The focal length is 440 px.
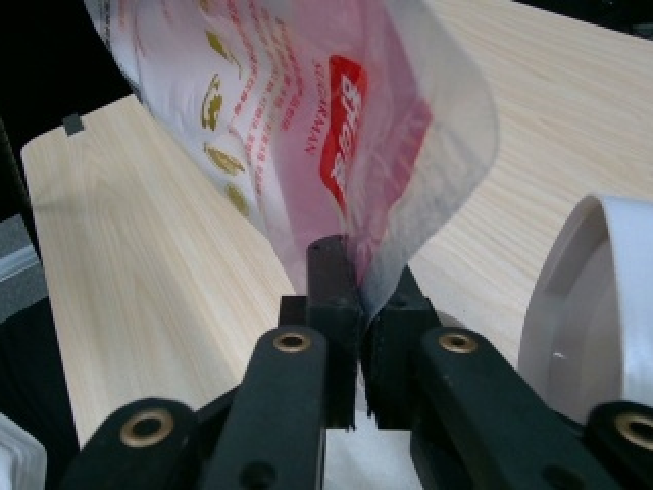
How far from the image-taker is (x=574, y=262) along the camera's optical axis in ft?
0.405

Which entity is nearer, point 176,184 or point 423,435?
point 423,435

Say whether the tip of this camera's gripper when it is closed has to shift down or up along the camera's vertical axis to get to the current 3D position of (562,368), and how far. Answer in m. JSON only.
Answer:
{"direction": "down", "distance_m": 0.028}

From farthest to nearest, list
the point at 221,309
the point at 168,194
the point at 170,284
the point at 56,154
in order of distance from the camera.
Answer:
1. the point at 56,154
2. the point at 168,194
3. the point at 170,284
4. the point at 221,309

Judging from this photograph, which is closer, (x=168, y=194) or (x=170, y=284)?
(x=170, y=284)

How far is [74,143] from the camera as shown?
488mm

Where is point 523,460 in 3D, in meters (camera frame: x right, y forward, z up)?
(0.022, 0.051, -0.025)

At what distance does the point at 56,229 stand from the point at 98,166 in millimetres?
89

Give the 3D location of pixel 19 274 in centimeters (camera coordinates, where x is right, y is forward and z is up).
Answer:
(-88.2, 123.0, -8.5)

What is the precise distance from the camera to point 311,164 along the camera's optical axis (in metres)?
0.128

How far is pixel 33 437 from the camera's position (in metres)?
0.315

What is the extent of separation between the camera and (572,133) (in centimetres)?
37.2

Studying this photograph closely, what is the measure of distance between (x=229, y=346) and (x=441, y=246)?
0.162 metres

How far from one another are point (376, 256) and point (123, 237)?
1.121 feet

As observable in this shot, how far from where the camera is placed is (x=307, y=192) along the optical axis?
5.29 inches

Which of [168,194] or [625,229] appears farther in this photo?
[168,194]

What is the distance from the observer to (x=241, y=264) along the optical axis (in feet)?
1.099

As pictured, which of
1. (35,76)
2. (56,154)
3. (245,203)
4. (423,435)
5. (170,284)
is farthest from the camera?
(35,76)

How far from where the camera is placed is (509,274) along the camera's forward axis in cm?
29.4

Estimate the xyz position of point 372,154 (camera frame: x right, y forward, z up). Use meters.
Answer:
(0.009, 0.088, 0.018)

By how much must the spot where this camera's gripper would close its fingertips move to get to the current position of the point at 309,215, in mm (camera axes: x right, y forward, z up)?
(-10, 22, 17)

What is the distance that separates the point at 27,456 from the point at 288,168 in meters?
0.301

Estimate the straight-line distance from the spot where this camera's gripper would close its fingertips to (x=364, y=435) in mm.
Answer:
160

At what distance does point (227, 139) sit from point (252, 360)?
0.356ft

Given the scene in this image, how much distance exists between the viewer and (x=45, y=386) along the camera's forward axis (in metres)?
0.370

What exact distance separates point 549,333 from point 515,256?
0.570 ft

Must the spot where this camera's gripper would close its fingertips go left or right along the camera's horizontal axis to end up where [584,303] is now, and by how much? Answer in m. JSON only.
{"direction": "right", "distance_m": 0.066}
